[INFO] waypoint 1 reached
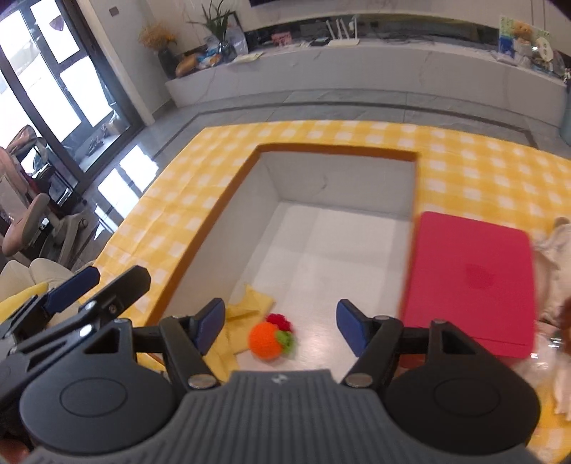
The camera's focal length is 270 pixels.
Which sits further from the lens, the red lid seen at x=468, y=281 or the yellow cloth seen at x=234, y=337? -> The yellow cloth.
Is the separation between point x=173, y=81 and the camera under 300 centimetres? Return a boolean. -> True
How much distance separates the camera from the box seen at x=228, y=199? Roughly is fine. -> 32 centimetres.
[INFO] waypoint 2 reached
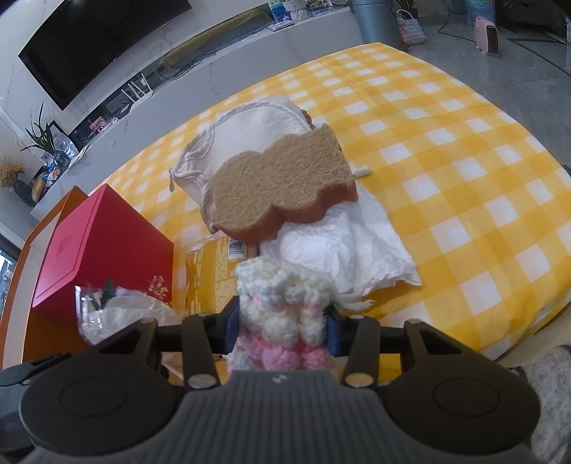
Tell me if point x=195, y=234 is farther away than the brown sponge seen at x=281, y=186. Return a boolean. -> True
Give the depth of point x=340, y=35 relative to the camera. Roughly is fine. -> 126 centimetres.
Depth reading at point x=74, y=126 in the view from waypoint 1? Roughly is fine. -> 205 centimetres.
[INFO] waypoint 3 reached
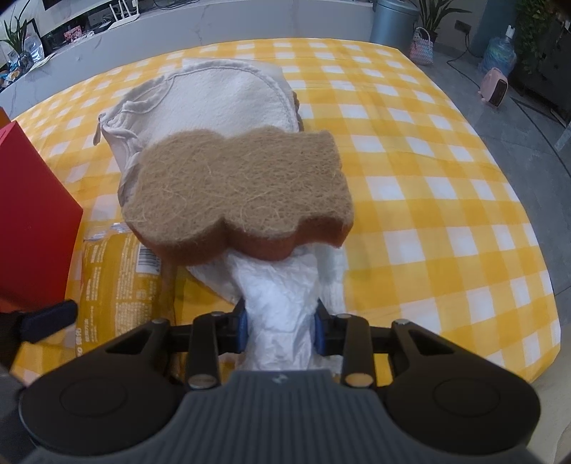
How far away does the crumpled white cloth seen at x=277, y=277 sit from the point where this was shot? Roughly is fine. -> 11 centimetres.
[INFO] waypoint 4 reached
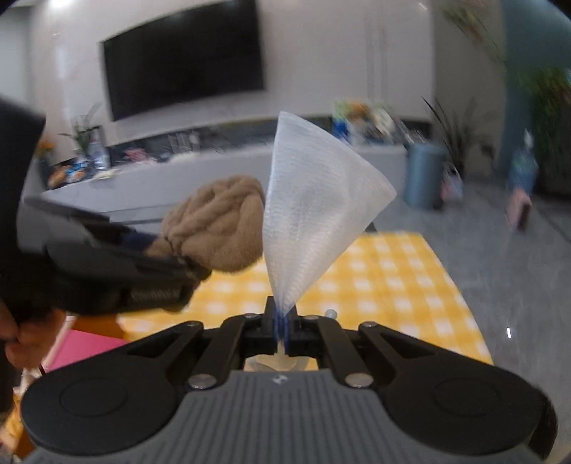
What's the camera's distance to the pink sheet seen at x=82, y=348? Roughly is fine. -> 23 centimetres.
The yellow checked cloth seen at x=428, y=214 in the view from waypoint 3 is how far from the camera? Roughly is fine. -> 21 centimetres.
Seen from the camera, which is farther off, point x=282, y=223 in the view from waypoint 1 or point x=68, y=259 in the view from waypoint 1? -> Point x=68, y=259 in the view from waypoint 1.
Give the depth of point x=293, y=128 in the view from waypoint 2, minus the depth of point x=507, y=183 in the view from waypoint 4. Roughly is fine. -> -145 centimetres.
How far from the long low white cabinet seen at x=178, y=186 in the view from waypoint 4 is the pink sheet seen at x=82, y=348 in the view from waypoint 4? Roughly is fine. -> 161 centimetres.
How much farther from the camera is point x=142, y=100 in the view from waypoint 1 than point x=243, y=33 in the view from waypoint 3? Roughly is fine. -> 81 centimetres.
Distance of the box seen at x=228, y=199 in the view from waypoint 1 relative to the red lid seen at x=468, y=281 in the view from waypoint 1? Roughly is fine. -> 27 centimetres.
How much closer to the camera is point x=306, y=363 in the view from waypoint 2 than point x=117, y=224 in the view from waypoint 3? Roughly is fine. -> 7 centimetres.
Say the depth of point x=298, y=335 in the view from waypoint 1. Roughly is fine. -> 30 centimetres.
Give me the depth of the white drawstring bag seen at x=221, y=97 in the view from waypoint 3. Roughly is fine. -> 18 centimetres.
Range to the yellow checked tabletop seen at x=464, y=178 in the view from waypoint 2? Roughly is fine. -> 21 centimetres.
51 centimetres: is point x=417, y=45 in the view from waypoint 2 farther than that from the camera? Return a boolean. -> True
